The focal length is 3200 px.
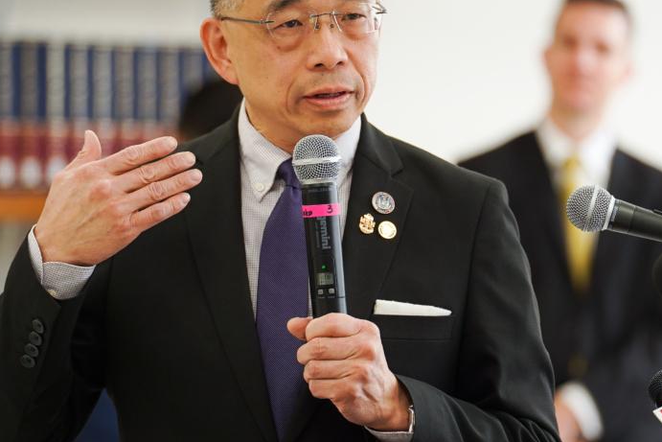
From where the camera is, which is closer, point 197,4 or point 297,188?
point 297,188

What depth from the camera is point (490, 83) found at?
30.3ft

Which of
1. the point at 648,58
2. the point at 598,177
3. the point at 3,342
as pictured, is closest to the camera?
the point at 3,342

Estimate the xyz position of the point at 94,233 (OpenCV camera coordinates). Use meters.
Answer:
(-0.26, 0.01, 3.58)

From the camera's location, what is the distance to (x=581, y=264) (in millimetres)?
7736

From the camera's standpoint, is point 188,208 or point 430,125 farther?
point 430,125

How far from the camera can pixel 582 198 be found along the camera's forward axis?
133 inches

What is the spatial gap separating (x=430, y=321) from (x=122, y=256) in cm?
42

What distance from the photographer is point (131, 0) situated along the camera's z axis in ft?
29.0

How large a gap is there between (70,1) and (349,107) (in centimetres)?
487

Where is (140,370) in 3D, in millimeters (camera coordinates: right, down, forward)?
(-232, 182, 3908)

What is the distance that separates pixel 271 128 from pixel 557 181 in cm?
373

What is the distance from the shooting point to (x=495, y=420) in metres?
3.78

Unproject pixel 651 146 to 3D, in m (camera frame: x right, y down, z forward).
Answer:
(0.95, -0.22, 9.43)

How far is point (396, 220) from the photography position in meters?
4.03

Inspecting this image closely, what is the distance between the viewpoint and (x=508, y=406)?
3.86 m

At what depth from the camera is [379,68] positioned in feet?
29.9

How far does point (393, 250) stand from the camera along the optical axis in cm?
398

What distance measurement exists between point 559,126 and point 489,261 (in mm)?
3970

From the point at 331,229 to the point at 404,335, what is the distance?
0.48 m

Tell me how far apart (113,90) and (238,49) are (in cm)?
428

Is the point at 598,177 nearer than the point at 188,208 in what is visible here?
No

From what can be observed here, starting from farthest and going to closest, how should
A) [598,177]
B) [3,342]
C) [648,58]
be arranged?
1. [648,58]
2. [598,177]
3. [3,342]
